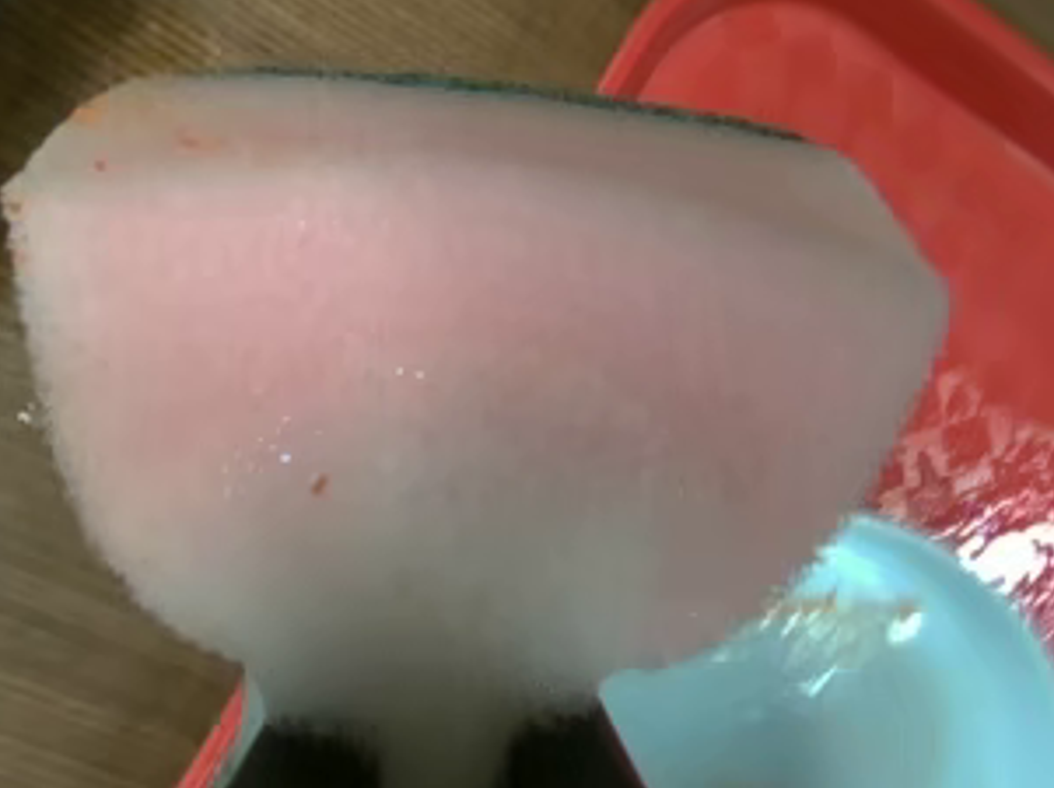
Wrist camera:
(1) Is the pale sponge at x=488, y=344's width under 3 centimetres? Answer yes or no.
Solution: no
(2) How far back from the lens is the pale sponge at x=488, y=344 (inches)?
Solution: 2.8 inches
